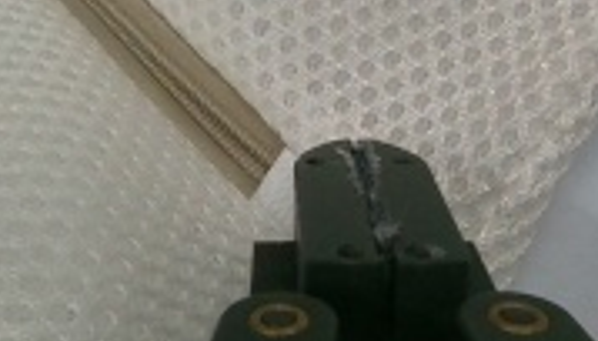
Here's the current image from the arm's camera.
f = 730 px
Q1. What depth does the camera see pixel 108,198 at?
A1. 0.100 meters

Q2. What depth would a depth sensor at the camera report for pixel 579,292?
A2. 0.105 meters

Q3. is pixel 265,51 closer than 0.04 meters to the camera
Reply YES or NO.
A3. NO

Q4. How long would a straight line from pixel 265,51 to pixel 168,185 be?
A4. 0.025 meters

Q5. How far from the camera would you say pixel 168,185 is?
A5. 0.103 meters

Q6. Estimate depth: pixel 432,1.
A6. 0.106 meters

